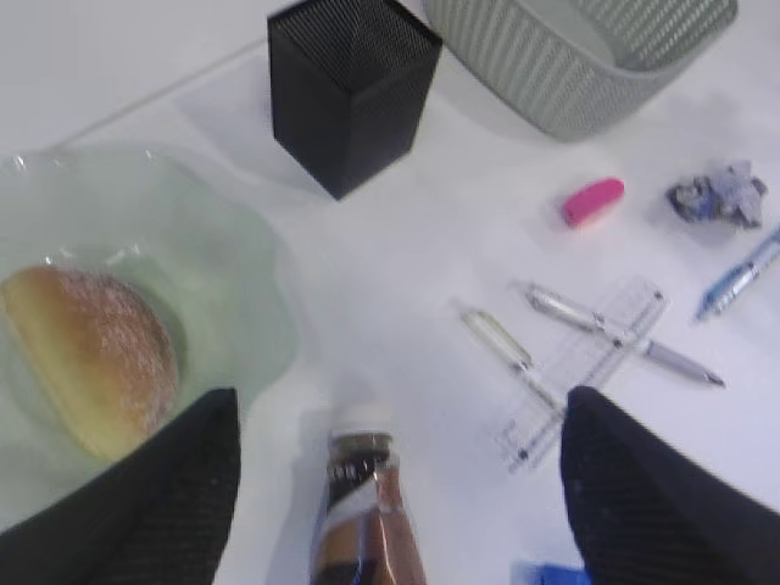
Prompt: What's the image-vertical offset of the coffee seen at (366, 513) from the gripper's line in the wrist camera in m?
Response: down: 0.139

Prompt: fingertips to the coffee seen at (366, 513), forward component along the gripper's pointing direction only in m? Leave out the unit.
Response: 0.127

Prompt: You're trying to reach the coffee seen at (366, 513). Move left or right?
Response: left

